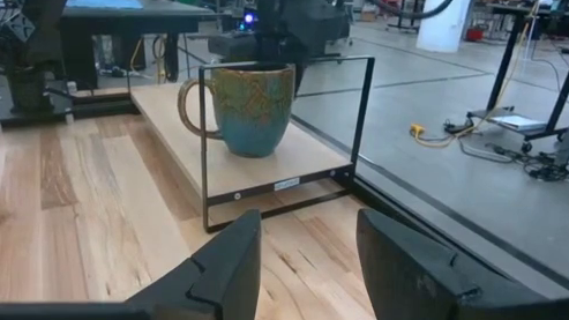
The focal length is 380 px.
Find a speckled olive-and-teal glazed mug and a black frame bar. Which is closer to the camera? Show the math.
Speckled olive-and-teal glazed mug: pixel (253, 90), depth ≈ 42.0 cm
Black frame bar: pixel (339, 173), depth ≈ 48.3 cm
Depths: 42.0 < 48.3
Answer: speckled olive-and-teal glazed mug
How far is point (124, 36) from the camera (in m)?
1.038
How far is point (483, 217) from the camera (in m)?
2.054
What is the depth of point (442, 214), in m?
2.061
